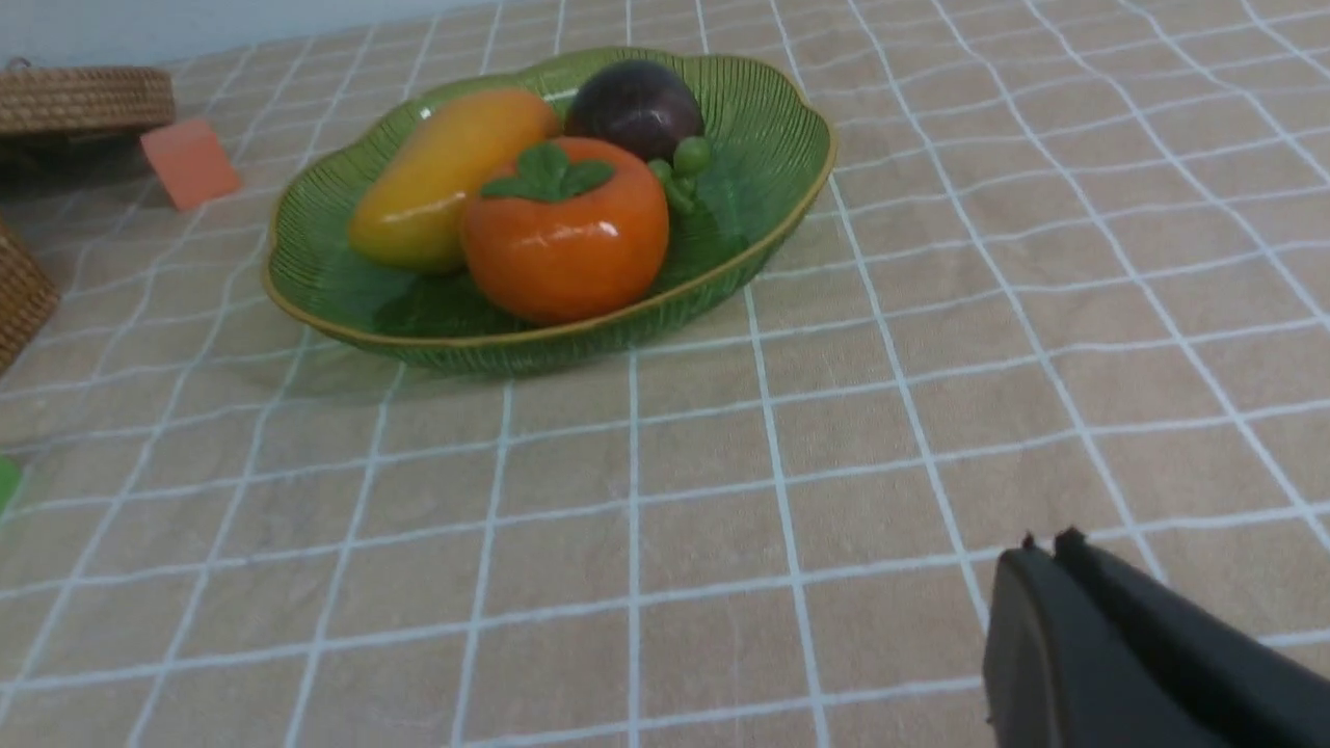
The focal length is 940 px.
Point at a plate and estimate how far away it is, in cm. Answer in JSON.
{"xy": [413, 318], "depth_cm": 41.4}
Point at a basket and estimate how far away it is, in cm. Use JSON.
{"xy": [57, 100], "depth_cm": 51.1}
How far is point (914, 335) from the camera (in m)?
0.355
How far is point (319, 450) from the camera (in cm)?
36.0
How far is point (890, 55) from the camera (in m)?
0.548
